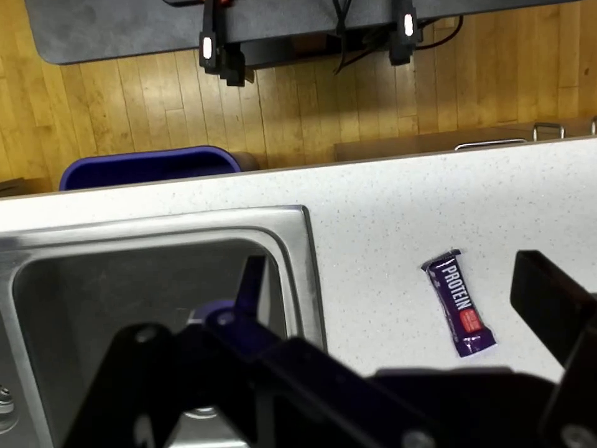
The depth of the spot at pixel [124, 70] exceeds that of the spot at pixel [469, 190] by 82.7 cm.
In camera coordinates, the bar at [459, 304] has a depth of 55.8 cm.
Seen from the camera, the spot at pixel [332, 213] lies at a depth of 55.5 cm.
